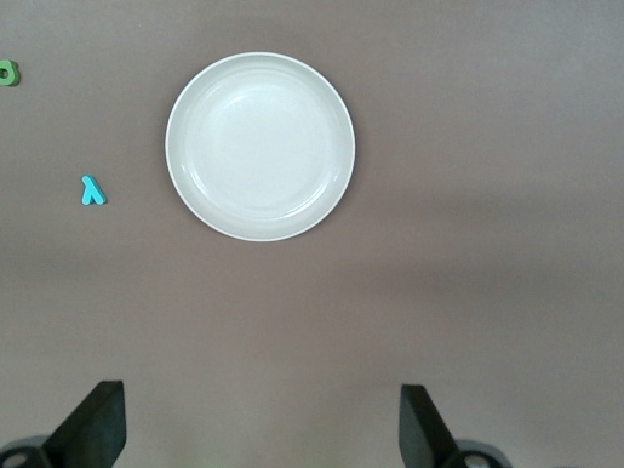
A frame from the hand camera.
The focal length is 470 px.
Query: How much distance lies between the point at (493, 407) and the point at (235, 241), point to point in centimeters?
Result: 40.7 centimetres
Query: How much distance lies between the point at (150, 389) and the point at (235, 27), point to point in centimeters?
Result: 45.1 centimetres
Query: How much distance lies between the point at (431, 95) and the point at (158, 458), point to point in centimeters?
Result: 58.3 centimetres
